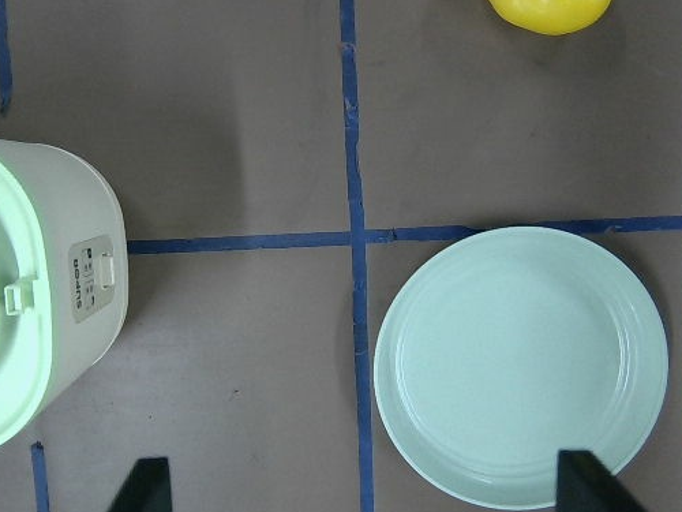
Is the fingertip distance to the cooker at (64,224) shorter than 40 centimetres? Yes.
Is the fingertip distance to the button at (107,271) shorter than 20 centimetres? No.
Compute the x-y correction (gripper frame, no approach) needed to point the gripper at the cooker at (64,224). Left by 14.3 centimetres; up by 4.9 centimetres.
